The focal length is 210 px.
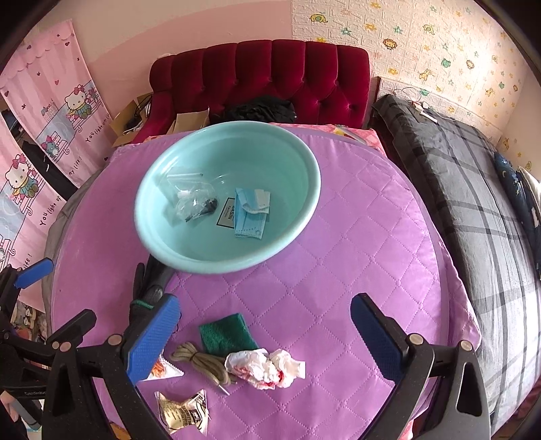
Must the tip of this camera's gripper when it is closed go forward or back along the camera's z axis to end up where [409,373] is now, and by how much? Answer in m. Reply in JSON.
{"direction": "back", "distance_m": 0.083}

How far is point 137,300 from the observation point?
24.4 centimetres

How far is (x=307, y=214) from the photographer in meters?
0.228

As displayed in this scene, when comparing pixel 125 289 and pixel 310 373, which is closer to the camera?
pixel 310 373

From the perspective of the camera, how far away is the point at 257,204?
308 mm

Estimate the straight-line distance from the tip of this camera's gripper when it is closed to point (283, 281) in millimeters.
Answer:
165

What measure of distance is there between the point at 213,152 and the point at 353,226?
27.7 centimetres

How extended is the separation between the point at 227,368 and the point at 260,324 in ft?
0.265

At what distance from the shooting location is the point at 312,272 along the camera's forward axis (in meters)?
0.291

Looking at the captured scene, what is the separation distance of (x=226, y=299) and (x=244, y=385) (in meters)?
0.128

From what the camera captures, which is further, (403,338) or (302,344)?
(302,344)

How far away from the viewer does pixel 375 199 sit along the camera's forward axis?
0.335m

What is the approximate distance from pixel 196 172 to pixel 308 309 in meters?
0.300

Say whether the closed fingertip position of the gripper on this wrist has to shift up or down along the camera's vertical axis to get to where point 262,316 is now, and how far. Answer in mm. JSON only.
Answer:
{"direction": "down", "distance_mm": 75}

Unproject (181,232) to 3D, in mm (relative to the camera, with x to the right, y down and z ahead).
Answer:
(-143, -5, 327)

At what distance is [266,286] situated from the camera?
0.948 feet

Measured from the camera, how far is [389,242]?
0.968 ft

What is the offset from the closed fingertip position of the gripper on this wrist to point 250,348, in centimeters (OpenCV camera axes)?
(-2.2, 10.9, 11.0)

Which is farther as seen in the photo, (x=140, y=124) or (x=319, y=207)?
(x=140, y=124)

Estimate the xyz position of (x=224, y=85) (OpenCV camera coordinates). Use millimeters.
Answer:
(-226, -785, 874)

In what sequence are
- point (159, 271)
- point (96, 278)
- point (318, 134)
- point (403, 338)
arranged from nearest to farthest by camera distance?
point (403, 338), point (159, 271), point (96, 278), point (318, 134)

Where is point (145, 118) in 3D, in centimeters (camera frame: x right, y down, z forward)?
(-70.0, -67.3, 91.6)

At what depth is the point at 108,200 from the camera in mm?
385

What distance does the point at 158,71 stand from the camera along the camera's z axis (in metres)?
0.780

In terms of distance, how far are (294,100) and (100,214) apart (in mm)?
1012

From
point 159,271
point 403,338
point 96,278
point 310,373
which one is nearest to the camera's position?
point 403,338

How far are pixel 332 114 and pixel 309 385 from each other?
46.31 inches
